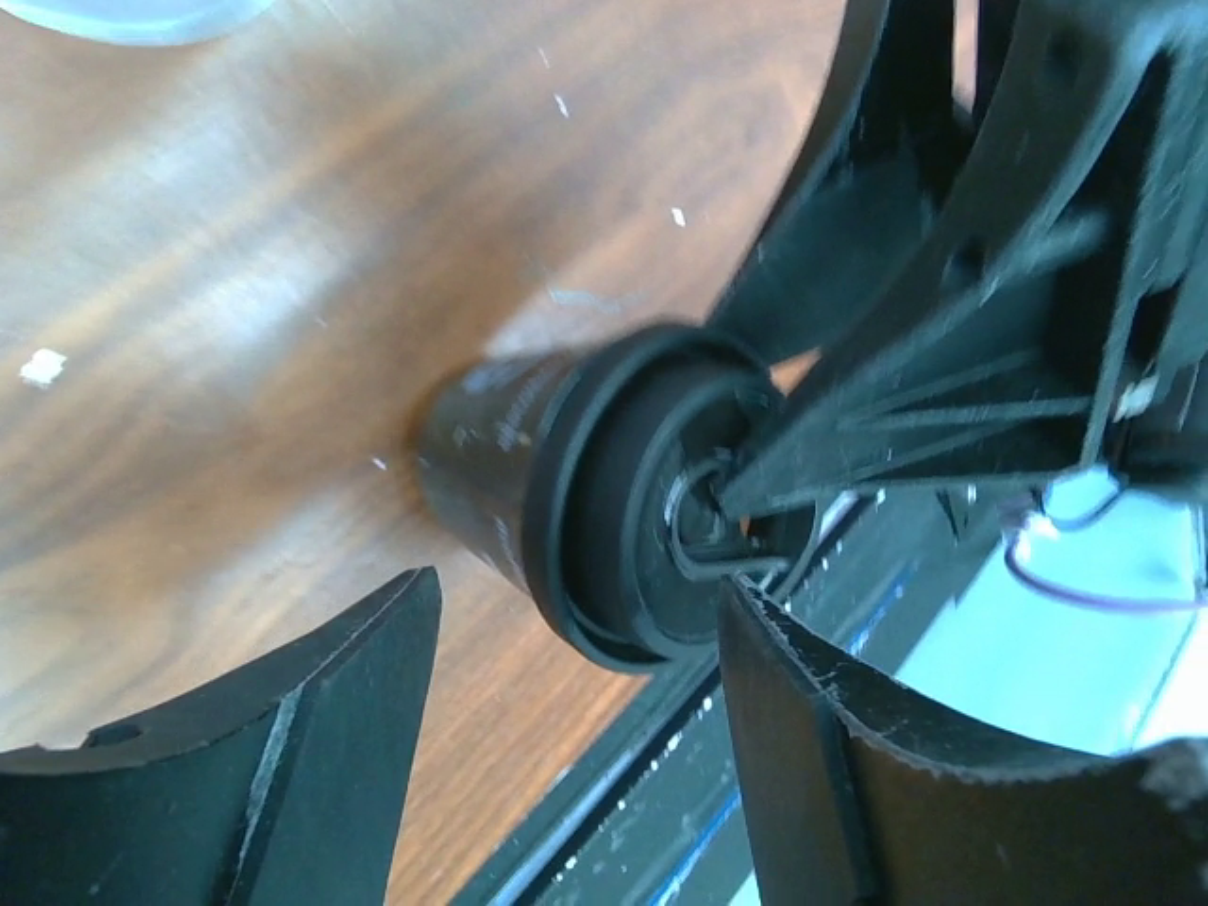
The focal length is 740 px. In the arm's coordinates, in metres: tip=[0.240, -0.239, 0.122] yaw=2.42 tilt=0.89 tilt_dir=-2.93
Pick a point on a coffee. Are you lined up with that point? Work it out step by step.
Coffee: at (538, 472)
Going straight down, the gripper lands at: (539, 563)
Gap right in the image ≈ 0.001 m
Gap up in the image ≈ 0.020 m
Image right, in the arm's axes = (cos(yaw), sin(yaw)) = (cos(2.42), sin(2.42)) = (-0.751, 0.661)
Image up, in the arm's axes = (-sin(yaw), cos(yaw)) = (-0.661, -0.751)
Move = gap right × image right + gap up × image up = 0.001 × (-0.751, 0.661) + 0.020 × (-0.661, -0.751) = (-0.014, -0.014) m
Goal = tip + move = (0.240, -0.239) + (-0.014, -0.014) = (0.226, -0.253) m
Length of the move = √((-0.014)² + (-0.014)²) = 0.01980 m
Lined up (within 0.02 m)? 0.01980 < 0.02, so yes
